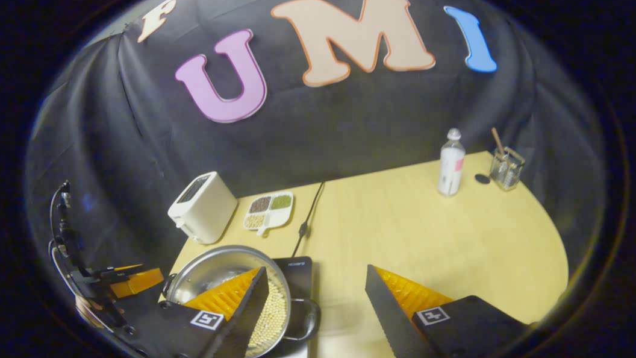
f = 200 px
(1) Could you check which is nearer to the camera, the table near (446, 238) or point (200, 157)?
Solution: The table near (446, 238).
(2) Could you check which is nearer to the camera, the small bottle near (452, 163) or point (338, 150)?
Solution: The small bottle near (452, 163).
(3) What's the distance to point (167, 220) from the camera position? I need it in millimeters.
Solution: Around 685 millimeters.
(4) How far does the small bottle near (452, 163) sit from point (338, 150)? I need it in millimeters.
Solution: Around 321 millimeters.
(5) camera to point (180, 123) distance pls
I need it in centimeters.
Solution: Around 46.9 centimeters.
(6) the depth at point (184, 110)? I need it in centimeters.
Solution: Around 44.6 centimeters.
